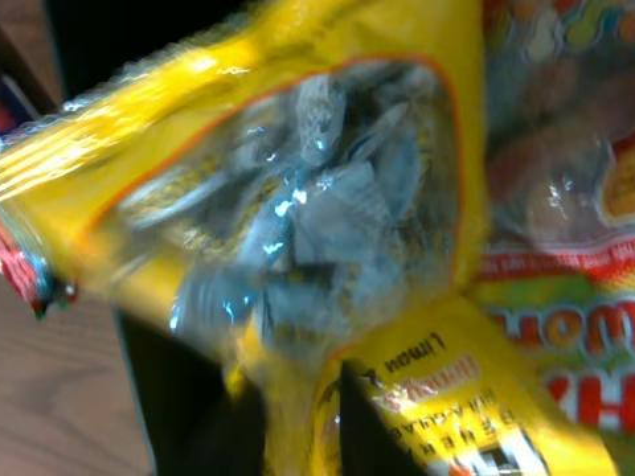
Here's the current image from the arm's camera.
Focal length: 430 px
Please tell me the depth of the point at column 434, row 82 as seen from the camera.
It's about 0.089 m away.
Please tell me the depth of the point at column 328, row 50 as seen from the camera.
It's about 0.078 m away.
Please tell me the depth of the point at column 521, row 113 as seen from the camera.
It's about 0.124 m away.
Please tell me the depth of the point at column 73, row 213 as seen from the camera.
It's about 0.076 m away.
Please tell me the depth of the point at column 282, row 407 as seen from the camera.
It's about 0.085 m away.
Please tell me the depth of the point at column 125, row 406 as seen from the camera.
It's about 0.246 m away.
